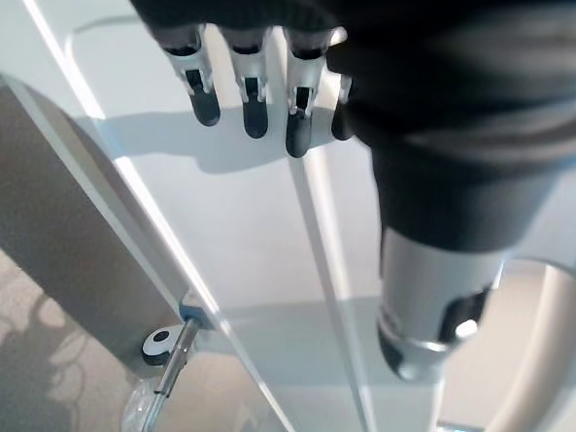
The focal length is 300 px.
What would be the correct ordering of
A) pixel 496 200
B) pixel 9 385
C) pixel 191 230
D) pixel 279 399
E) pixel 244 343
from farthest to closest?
pixel 9 385, pixel 279 399, pixel 244 343, pixel 191 230, pixel 496 200

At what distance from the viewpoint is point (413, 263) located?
0.218 ft

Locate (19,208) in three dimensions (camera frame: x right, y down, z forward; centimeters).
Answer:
(-48.4, -1.4, 55.2)

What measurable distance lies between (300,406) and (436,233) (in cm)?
41.8

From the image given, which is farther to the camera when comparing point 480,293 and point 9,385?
point 9,385

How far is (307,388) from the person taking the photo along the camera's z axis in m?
0.358

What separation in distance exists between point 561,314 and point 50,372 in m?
0.812

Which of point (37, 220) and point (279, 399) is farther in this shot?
point (37, 220)

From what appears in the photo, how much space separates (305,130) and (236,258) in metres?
0.127

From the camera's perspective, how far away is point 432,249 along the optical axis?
62mm

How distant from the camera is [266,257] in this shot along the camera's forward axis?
23.8 cm

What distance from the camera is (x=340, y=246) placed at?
216 mm

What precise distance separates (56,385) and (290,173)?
29.24 inches

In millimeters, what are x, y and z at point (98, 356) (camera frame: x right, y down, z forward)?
(-440, 328, 698)

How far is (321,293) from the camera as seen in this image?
25.1cm

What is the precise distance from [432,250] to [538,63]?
35mm

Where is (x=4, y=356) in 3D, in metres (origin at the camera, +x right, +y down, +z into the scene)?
(-0.502, 0.250, 0.525)

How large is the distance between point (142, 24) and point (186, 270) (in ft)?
0.585

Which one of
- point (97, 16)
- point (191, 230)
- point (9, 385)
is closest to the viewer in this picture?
point (97, 16)

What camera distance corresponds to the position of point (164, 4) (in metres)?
0.074

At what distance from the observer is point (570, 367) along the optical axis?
8.84 inches

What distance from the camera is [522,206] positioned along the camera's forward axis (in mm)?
55
